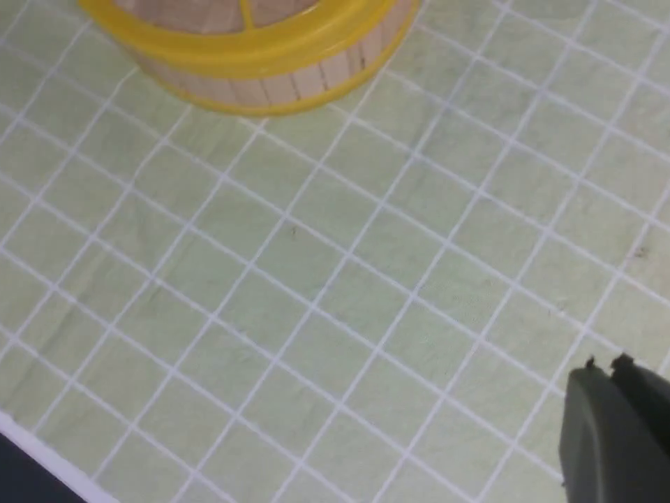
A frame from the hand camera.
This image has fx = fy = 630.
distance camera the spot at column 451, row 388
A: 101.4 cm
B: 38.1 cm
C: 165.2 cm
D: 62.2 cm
B
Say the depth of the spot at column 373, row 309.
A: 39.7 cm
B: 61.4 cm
A
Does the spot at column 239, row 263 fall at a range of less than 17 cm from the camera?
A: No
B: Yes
A
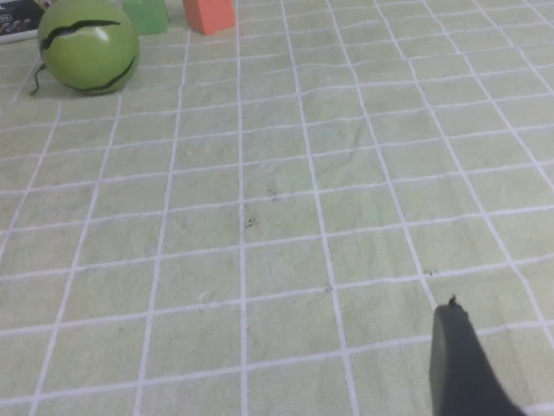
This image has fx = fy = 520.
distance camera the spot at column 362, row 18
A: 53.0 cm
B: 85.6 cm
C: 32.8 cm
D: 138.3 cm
A
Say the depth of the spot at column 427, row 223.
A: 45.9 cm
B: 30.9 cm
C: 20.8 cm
B
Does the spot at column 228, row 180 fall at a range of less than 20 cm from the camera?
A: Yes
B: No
B
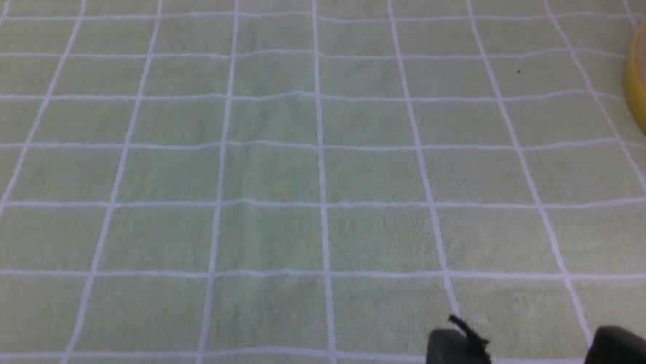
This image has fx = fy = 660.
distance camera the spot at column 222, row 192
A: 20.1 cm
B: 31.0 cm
B
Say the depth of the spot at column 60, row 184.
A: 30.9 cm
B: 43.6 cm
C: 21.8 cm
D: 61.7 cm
A
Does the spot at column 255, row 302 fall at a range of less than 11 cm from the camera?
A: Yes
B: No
B
